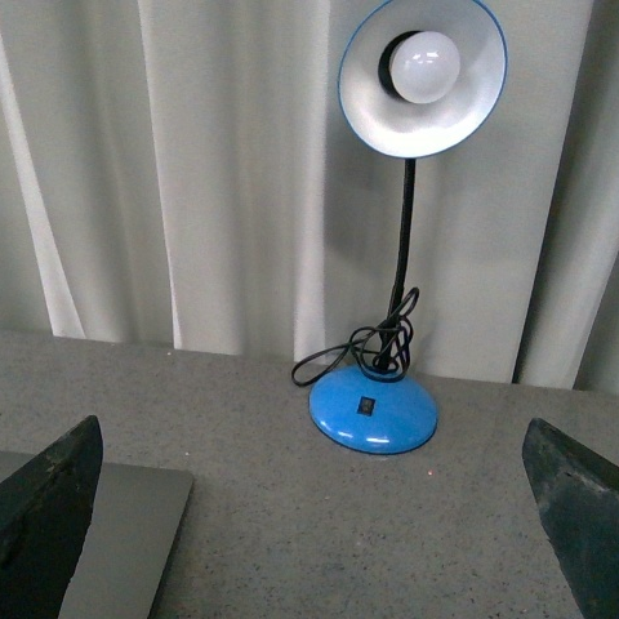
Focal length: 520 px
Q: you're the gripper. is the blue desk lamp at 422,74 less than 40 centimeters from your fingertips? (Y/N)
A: Y
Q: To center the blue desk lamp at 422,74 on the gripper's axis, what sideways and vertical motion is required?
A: right: 10.6 centimeters, up: 3.7 centimeters
